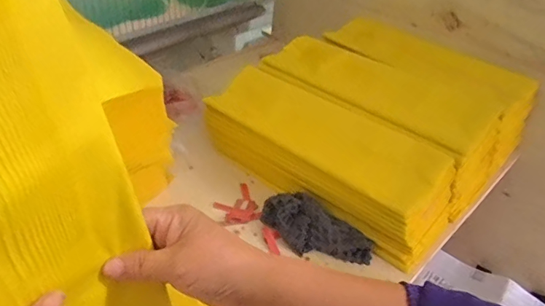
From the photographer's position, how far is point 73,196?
269 mm

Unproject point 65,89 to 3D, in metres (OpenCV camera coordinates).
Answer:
(-0.109, -0.033, 0.240)

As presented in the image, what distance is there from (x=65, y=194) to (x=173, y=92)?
2.173 feet

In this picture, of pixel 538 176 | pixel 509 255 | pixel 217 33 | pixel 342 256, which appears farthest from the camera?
pixel 217 33

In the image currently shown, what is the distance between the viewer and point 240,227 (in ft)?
2.13

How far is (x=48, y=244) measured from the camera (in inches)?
10.49

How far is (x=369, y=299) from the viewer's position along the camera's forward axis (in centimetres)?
32.7

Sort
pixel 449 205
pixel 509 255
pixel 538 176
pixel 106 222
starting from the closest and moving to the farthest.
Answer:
pixel 106 222, pixel 449 205, pixel 538 176, pixel 509 255

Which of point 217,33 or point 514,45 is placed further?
point 217,33

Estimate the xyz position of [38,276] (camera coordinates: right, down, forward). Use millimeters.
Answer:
(-136, 72, 267)

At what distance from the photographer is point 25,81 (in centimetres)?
21.7

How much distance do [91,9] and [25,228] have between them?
63.0cm

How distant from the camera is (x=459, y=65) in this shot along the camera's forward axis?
80.3 cm

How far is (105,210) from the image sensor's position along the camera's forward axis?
298mm

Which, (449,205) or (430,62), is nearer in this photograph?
(449,205)

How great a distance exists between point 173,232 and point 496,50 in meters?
0.74

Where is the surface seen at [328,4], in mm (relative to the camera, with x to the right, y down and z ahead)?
(131, -349, 1071)

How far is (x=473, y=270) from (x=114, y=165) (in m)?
0.89

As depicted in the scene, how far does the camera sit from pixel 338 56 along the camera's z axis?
78.4cm

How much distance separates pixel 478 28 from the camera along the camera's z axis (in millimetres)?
832

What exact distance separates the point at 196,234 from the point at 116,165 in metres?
0.08

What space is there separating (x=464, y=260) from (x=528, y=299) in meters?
0.14

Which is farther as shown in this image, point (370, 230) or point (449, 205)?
point (449, 205)
